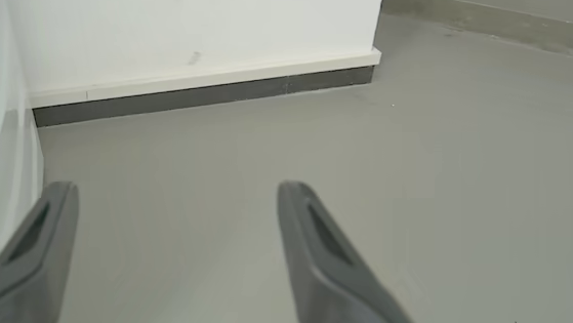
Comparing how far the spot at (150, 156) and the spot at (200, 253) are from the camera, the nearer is the spot at (200, 253).
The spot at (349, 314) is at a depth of 8.5 centimetres.
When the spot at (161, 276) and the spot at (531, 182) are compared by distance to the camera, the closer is the spot at (161, 276).
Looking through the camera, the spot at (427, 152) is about 96.8 centimetres away.
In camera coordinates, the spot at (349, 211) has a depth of 82.6 centimetres.
